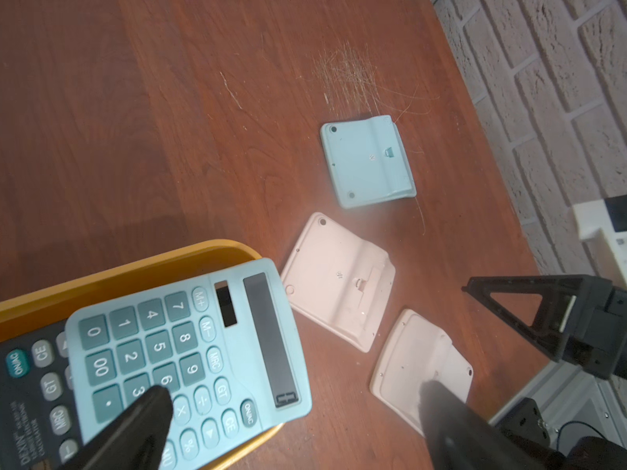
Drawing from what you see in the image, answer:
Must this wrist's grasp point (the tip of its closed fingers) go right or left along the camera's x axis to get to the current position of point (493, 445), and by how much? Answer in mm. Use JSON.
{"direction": "right", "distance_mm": 49}

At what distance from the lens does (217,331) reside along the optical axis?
0.628ft

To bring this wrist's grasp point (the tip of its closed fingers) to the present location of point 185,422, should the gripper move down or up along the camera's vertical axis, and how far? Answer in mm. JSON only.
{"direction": "down", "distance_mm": 65}

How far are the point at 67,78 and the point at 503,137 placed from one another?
72.7 cm

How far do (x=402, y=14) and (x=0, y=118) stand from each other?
62.0 centimetres

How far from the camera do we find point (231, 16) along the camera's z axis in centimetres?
36.7

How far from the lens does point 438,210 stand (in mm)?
448

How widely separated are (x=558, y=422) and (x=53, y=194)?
0.768 m

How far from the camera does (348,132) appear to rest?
385 mm

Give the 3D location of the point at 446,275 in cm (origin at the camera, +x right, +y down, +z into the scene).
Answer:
(20.8, 6.1, 42.6)

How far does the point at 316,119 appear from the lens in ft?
1.272

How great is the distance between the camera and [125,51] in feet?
0.973

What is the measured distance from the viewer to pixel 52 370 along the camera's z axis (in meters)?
0.166

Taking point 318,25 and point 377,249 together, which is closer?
point 377,249

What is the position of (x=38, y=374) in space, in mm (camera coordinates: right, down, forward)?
(-185, 88, 163)

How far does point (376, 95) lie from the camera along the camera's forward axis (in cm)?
44.8

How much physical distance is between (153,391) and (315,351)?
25.0cm

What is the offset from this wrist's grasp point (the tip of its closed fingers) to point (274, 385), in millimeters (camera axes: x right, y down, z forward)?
(-25, 56, 105)

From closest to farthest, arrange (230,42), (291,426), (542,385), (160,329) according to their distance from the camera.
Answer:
(160,329)
(291,426)
(230,42)
(542,385)

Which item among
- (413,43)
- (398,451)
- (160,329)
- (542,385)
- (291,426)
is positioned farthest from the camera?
(413,43)

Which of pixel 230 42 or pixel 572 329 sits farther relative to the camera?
pixel 230 42

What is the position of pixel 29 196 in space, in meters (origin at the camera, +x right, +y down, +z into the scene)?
(-0.264, -0.034, 0.230)

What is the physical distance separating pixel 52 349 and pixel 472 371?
19.08 inches

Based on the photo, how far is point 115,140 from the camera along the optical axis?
0.271 metres

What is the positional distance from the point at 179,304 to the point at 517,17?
2.366ft

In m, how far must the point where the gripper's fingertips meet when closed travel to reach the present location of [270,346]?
0.116

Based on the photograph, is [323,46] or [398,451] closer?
[398,451]
